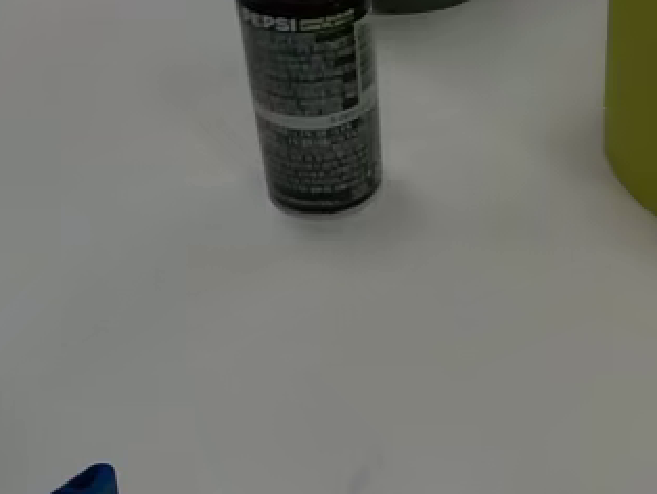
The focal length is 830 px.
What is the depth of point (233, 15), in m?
0.506
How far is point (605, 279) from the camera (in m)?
0.329
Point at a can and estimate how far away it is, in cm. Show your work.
Pixel: (304, 24)
Opposite edges: (249, 79), (375, 71)
Apparent size = √((375 - 249)² + (79 - 71)²) = 126 px
Physical size ≈ 4.9 cm
Distance from the camera = focal length × physical size / apparent size = 830 × 4.9 / 126 = 32.3 cm
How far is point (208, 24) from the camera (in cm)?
49.9
